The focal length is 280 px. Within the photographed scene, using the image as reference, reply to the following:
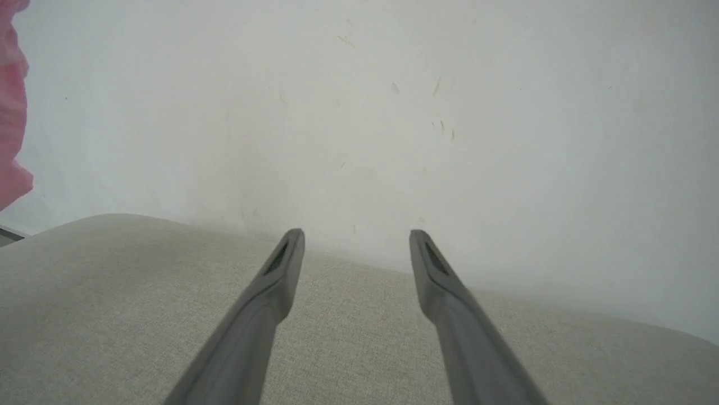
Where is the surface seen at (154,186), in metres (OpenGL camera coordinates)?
(-0.510, 0.037, -0.690)

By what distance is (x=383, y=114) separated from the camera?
449 millimetres

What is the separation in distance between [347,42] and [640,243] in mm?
537

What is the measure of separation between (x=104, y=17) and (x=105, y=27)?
0.061 ft

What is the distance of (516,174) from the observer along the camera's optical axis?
1.372 feet

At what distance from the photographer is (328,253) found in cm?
58.9

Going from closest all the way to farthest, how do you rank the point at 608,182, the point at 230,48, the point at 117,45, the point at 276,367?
the point at 276,367, the point at 608,182, the point at 230,48, the point at 117,45

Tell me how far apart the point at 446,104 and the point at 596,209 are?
0.271m

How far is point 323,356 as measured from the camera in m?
0.255

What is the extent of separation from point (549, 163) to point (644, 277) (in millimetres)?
240

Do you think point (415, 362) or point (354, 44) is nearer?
point (415, 362)

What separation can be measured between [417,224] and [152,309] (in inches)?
15.59

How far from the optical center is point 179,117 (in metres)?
0.587

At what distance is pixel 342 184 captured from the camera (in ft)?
1.710

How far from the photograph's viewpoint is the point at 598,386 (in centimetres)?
24.6

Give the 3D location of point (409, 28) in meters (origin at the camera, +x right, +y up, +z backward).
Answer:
(0.075, 0.248, -0.394)

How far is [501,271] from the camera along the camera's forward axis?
48.3 cm

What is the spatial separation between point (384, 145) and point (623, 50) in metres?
0.332

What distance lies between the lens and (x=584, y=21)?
1.074ft

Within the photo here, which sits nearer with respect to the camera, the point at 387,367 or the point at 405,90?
the point at 387,367

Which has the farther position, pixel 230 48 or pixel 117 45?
pixel 117 45

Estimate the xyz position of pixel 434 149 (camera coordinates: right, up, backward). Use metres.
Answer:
(0.124, 0.082, -0.444)

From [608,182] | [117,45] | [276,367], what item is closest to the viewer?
[276,367]
